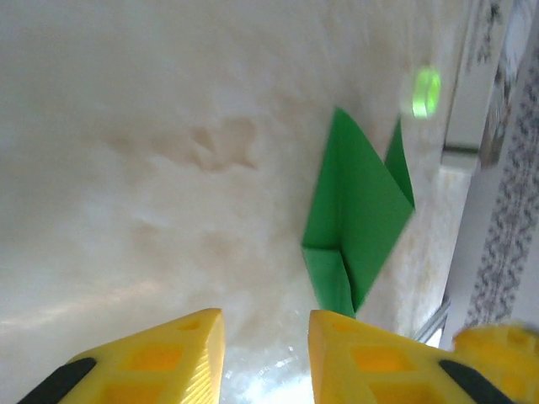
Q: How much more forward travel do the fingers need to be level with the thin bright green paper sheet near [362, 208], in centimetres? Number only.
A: 13
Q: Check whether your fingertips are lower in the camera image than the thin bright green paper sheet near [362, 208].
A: yes
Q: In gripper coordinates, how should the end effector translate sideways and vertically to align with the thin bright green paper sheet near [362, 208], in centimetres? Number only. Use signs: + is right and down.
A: [6, 3]
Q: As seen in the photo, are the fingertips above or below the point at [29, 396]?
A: above
